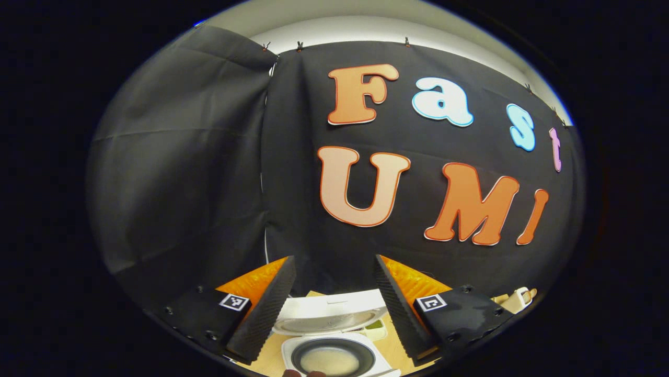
Operator: Estimate the distance from the camera to the spot at pixel (422, 193).
Robot: 493 millimetres
Operator: Ranking the spot at pixel (460, 119) and the spot at pixel (344, 259) by distance from the camera, which comes out farther?
Robot: the spot at pixel (344, 259)
Operator: Is the spot at pixel (464, 218) at less than 200 millimetres from the camera? True or false?
Robot: false
Operator: What depth would a depth sensor at the camera report for the spot at pixel (330, 137)?
Robot: 589 millimetres
